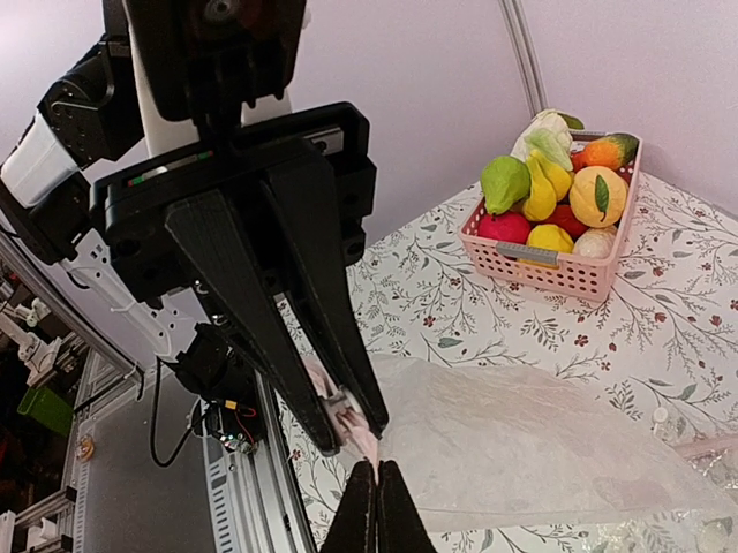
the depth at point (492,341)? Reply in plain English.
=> That's 467 millimeters.
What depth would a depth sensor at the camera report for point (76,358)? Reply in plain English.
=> 997 millimeters, roughly.
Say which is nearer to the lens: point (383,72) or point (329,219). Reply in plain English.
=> It's point (329,219).
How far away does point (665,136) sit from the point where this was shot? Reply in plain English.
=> Looks like 480 millimeters.
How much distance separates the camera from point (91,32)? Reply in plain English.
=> The depth is 408 millimeters.
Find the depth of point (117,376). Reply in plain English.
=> Depth: 785 millimeters.
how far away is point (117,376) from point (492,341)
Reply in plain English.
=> Roughly 837 millimeters in a straight line.
